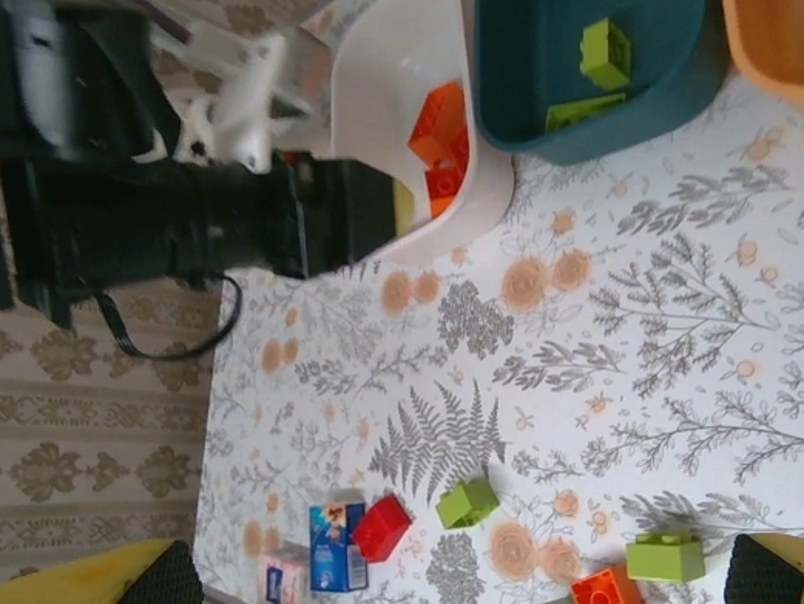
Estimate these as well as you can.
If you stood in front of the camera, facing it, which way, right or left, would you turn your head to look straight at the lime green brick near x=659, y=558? Left
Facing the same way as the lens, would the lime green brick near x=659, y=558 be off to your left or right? Right
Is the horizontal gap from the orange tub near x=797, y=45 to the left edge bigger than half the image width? Yes
